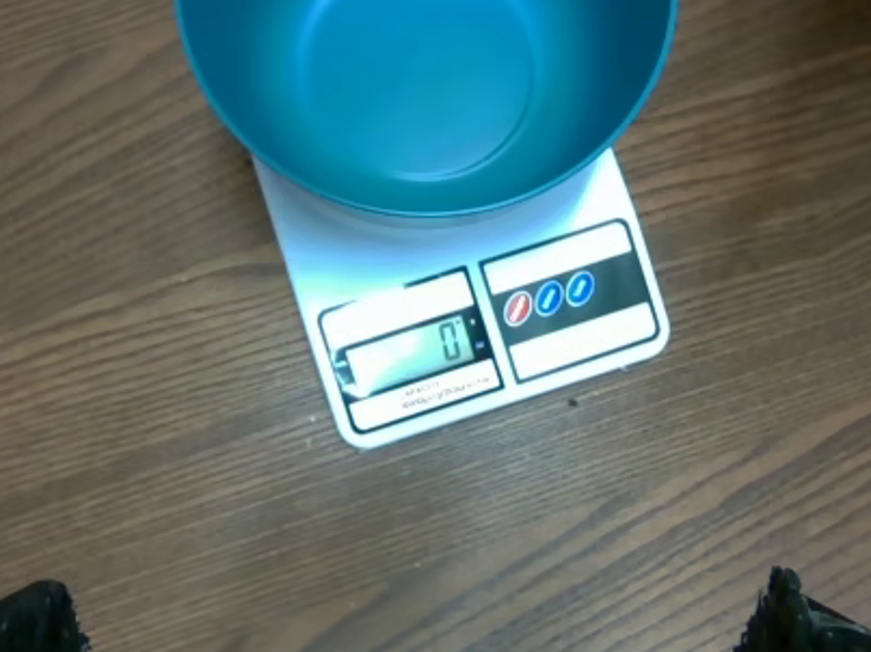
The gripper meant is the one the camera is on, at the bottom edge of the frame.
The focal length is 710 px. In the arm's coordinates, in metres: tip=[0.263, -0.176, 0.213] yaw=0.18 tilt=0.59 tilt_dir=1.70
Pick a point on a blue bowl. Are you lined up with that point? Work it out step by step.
Blue bowl: pixel (426, 96)
Going straight down, the gripper lands at: (407, 516)
Error right in the image ~ 0.006 m
Error up in the image ~ 0.177 m
Image right, in the arm's axes = (cos(yaw), sin(yaw)) = (cos(0.18), sin(0.18)) = (0.984, 0.179)
Image up, in the arm's axes = (-sin(yaw), cos(yaw)) = (-0.179, 0.984)
Move = error right * image right + error up * image up = 0.006 * (0.984, 0.179) + 0.177 * (-0.179, 0.984) = (-0.026, 0.175) m
Goal = tip + move = (0.263, -0.176) + (-0.026, 0.175) = (0.237, -0.001) m
Length of the move = sqrt((-0.026)**2 + 0.175**2) = 0.177 m
Lined up (within 0.02 m)? 0.177 >= 0.02, so no
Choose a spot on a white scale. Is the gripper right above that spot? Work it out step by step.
White scale: pixel (474, 309)
Going straight down, the gripper lands at: (407, 516)
Error right in the image ~ 0.027 m
Error up in the image ~ 0.089 m
Image right, in the arm's axes = (cos(yaw), sin(yaw)) = (cos(0.18), sin(0.18)) = (0.984, 0.179)
Image up, in the arm's axes = (-sin(yaw), cos(yaw)) = (-0.179, 0.984)
Move = error right * image right + error up * image up = 0.027 * (0.984, 0.179) + 0.089 * (-0.179, 0.984) = (0.011, 0.092) m
Goal = tip + move = (0.263, -0.176) + (0.011, 0.092) = (0.274, -0.084) m
Length of the move = sqrt(0.011**2 + 0.092**2) = 0.093 m
Lined up (within 0.02 m)? 0.093 >= 0.02, so no
